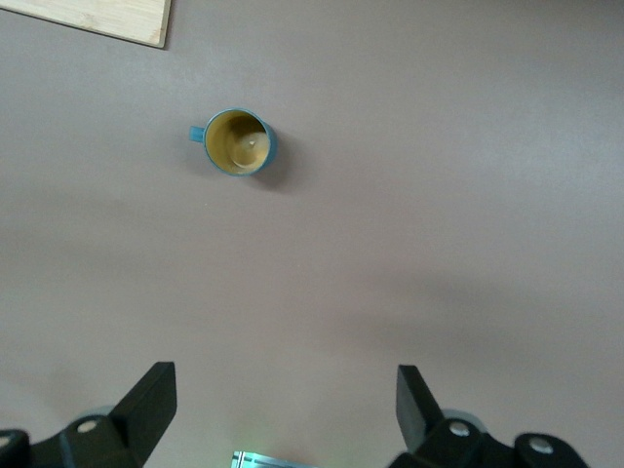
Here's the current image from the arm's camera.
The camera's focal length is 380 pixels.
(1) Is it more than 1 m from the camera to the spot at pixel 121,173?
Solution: no
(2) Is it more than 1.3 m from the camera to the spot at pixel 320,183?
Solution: no
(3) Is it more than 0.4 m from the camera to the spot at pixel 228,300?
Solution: yes
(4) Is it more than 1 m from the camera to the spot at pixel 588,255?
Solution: no
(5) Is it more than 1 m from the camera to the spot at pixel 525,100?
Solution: no
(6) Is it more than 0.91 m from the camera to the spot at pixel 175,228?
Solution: no
